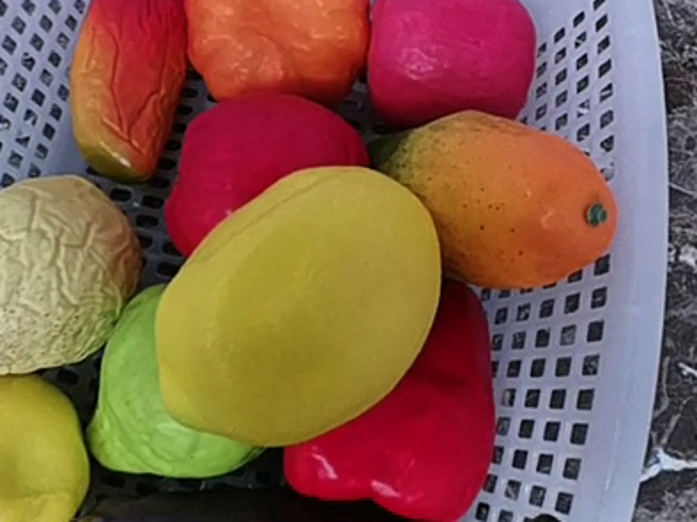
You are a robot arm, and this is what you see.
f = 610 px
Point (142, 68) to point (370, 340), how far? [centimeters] 16.0cm
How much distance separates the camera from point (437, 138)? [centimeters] 18.0cm
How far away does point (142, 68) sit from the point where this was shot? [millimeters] 230mm
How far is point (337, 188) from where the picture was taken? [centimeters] 14.6cm
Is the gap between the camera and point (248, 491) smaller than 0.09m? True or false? false
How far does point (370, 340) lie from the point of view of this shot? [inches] 5.5in
